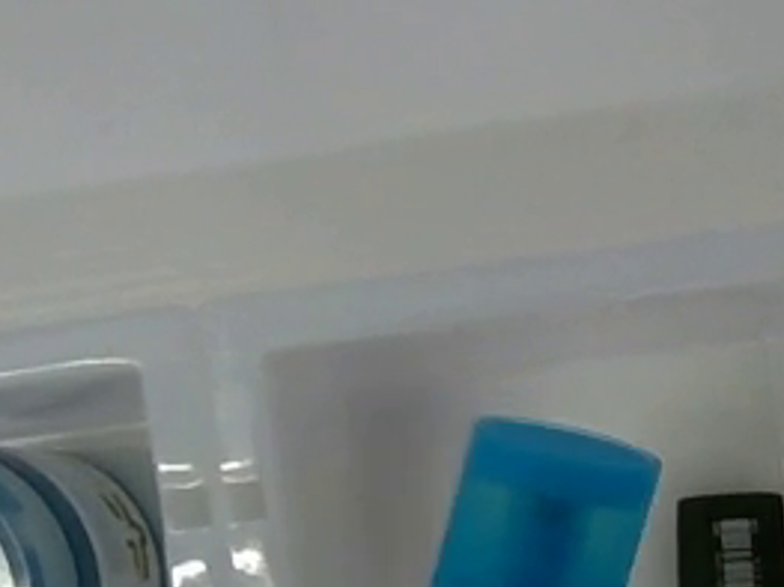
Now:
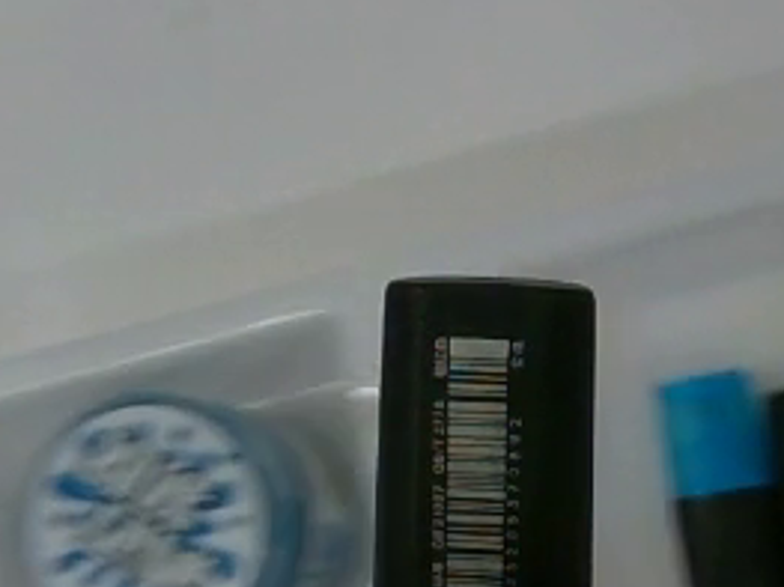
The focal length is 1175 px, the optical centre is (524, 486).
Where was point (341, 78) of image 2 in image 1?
[204, 39]
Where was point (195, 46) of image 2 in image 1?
out of view
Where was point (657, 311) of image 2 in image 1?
[559, 373]
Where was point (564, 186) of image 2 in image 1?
[469, 209]
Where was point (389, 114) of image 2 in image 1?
[260, 92]
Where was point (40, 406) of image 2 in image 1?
out of view
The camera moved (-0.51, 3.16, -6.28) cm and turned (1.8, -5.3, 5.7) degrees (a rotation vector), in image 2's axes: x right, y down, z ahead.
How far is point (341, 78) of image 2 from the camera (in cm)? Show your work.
Same point in image 1: (204, 39)
Lens distortion: small
With the camera's turn undone = (204, 39) rotated by (-1.8, 5.3, -5.7) degrees = (282, 117)
Parallax in x = 282 - 341 = -59 px
Pixels from centre = 282 - 524 = -242 px
Depth = (focal length × move right - pixels from centre × move ahead) / parallax = (1175 × (-0.51) - (-242) × (-6.28)) / (-59) = (-599.25 - 1519.76) / (-59) = -2119.01 / (-59) = 35.9 cm
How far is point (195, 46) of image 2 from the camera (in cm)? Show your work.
Same point in image 1: out of view, so can't triangulate
Estimated depth ≈ 35.8 cm
